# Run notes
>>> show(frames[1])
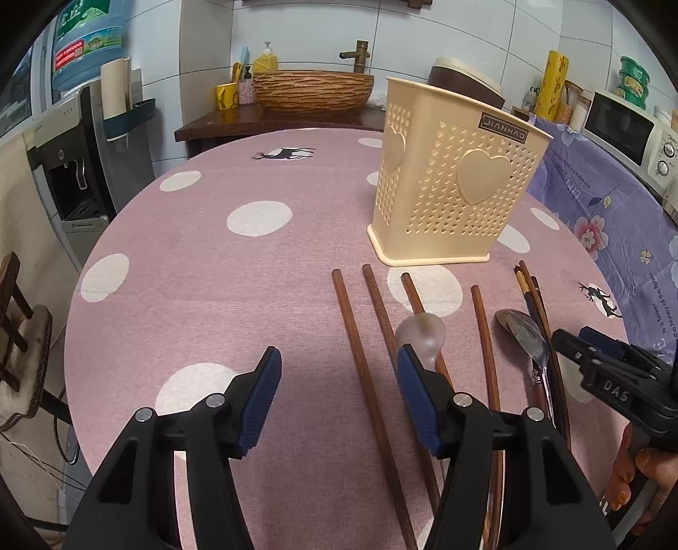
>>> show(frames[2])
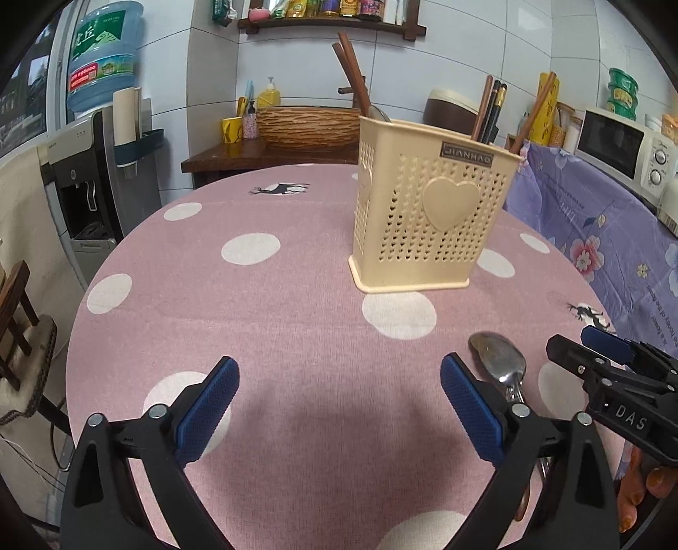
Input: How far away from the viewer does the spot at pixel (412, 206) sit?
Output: Approximately 7.5 in
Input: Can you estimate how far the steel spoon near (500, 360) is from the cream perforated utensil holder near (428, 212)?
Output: Approximately 5.2 in
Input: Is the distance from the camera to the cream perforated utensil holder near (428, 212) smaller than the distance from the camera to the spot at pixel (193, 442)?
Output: No
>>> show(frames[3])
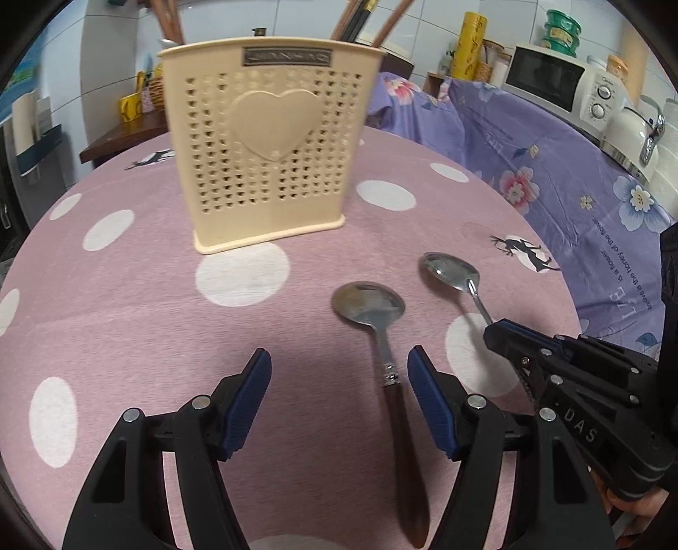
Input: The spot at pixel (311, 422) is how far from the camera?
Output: Approximately 4.6 in
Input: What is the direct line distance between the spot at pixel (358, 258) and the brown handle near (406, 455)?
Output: Approximately 5.7 in
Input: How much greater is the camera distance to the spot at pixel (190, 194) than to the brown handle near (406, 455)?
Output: Approximately 1.4 in
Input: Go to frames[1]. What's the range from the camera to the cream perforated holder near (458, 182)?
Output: Approximately 6.7 in
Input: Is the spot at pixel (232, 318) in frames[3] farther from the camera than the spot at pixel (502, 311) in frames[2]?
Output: No
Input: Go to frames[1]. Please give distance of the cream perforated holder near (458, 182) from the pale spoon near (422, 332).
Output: Approximately 4.5 in
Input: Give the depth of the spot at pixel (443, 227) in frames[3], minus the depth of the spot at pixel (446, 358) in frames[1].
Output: 3.3 in
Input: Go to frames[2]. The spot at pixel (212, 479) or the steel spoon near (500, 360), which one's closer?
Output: The spot at pixel (212, 479)
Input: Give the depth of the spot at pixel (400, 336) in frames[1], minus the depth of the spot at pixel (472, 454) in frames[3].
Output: 4.9 in
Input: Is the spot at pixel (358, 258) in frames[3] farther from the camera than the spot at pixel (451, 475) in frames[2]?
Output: Yes
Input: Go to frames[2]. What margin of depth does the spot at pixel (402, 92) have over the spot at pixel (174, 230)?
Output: Approximately 21.2 in
